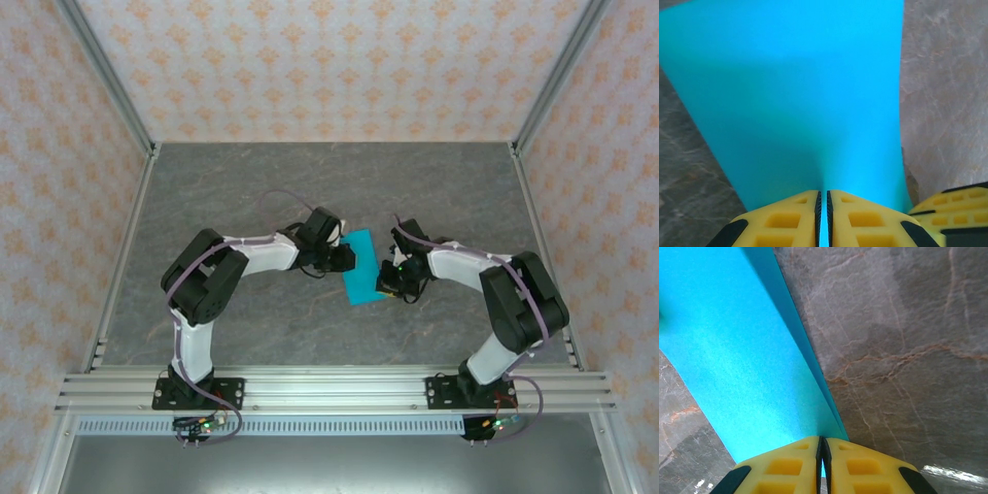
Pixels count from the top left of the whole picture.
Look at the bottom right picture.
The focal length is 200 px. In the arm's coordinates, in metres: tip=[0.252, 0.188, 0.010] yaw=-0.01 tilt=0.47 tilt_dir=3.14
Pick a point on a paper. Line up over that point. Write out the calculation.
Paper: at (736, 349)
Going straight down, the gripper lands at: (826, 444)
Error right in the picture ≈ -0.043 m
Error up in the picture ≈ 0.041 m
Picture right, in the arm's axes = (cos(yaw), sin(yaw)) = (cos(-0.01), sin(-0.01)) = (1.000, -0.010)
Picture up, in the arm's axes = (-sin(yaw), cos(yaw)) = (0.010, 1.000)
Move = error right × picture right + error up × picture up = -0.043 × (1.000, -0.010) + 0.041 × (0.010, 1.000) = (-0.043, 0.041) m
Goal = tip + move = (0.252, 0.188) + (-0.043, 0.041) = (0.209, 0.229) m
Length of the move = √((-0.043)² + 0.041²) = 0.059 m
Lined up before the move (within 0.02 m)? 0.059 ≥ 0.02, so no
